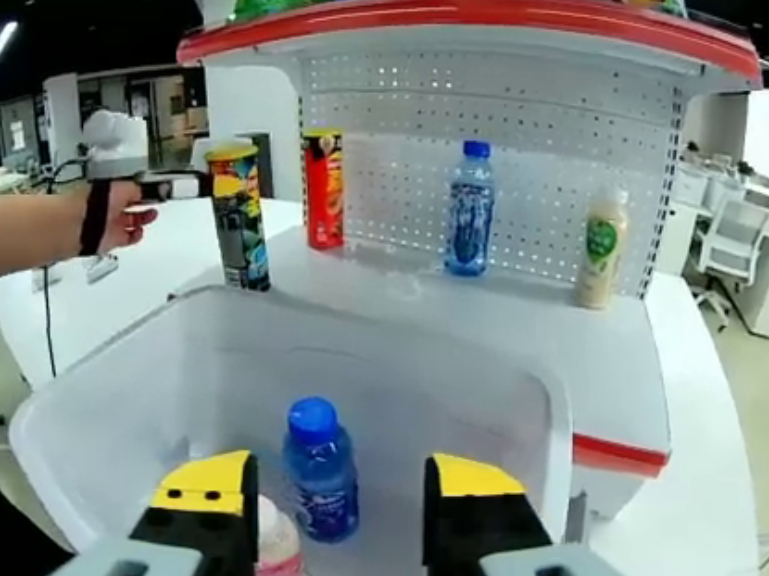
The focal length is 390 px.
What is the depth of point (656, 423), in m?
0.283
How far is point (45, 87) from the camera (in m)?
4.629
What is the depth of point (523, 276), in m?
0.586
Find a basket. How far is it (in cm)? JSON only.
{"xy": [106, 399], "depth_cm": 32.8}
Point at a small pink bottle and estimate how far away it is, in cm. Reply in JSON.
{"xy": [280, 550], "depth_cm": 23.9}
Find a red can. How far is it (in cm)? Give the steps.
Location: (325, 189)
Endpoints: (321, 132), (327, 248)
Span in pixels = √((327 − 321)² + (248 − 132)²) = 116 px
True span ≈ 20.5 cm
Depth = focal length × true span ÷ span in pixels = 390 × 20.5 ÷ 116 = 68.9 cm
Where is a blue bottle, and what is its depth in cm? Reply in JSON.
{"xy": [469, 208], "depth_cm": 54.3}
